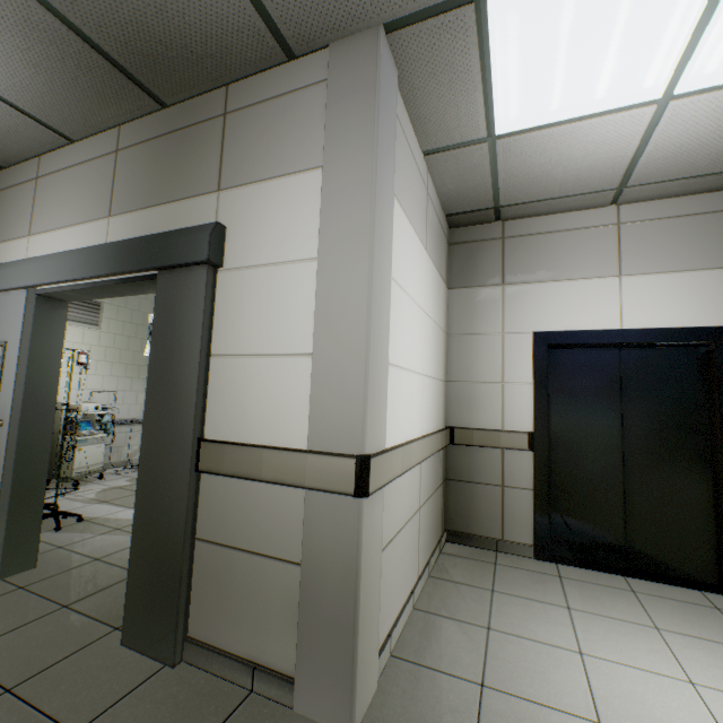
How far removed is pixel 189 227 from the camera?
2131 mm

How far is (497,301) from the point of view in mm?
3705

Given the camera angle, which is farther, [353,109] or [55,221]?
[55,221]

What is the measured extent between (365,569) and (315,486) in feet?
1.42

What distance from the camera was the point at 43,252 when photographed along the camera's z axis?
9.35ft

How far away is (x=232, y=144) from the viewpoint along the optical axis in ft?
7.16

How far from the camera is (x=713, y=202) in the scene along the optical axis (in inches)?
122

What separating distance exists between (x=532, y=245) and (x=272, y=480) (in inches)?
132

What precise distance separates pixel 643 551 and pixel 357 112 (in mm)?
4024

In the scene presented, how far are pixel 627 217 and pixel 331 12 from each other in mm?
3061

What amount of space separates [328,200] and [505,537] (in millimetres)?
3345

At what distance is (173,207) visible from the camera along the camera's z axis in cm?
232

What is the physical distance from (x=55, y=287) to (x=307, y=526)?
103 inches

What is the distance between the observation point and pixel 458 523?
3.62 metres

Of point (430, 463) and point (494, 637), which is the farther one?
point (430, 463)

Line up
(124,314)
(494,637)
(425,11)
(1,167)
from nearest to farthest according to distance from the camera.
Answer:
(425,11)
(494,637)
(1,167)
(124,314)

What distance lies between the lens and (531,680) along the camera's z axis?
1.85 metres

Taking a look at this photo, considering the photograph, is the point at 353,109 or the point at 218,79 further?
the point at 218,79

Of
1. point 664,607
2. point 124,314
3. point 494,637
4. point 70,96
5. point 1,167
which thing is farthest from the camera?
point 124,314

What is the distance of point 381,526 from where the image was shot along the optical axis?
1828mm

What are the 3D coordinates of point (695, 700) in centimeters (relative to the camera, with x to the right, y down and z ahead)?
(163, 166, 177)

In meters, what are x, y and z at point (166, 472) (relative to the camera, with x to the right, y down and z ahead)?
(-1.08, 0.62, 2.00)

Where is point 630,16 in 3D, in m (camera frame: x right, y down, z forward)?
(1.30, -1.67, 1.75)
